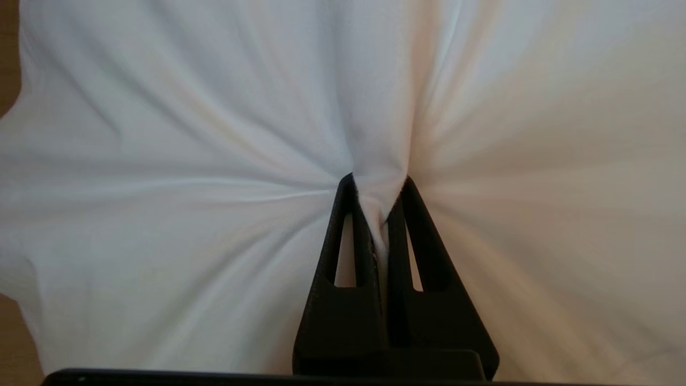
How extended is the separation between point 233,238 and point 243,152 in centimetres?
4.0

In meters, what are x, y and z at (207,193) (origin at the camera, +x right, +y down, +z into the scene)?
(-0.064, -0.002, 0.164)

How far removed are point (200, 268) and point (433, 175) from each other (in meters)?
0.113

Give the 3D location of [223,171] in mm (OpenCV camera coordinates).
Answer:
(-56, -13, 164)

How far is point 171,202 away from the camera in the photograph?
0.165 meters

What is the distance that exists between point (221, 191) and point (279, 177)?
0.096 ft

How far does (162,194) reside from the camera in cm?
16.6

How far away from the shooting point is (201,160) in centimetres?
16.4

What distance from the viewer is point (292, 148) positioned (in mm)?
155

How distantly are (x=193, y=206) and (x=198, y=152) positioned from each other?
2.5 cm

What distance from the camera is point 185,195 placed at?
0.542 ft

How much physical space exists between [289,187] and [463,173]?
0.075 metres

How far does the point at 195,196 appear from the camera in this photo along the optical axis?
16.5 cm

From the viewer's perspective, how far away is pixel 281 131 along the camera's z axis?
0.510ft

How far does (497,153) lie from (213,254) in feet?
0.432

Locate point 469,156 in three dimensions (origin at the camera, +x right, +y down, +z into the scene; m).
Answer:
(0.051, -0.017, 0.141)

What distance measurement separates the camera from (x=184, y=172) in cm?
16.6

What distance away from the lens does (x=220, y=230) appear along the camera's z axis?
0.528 ft
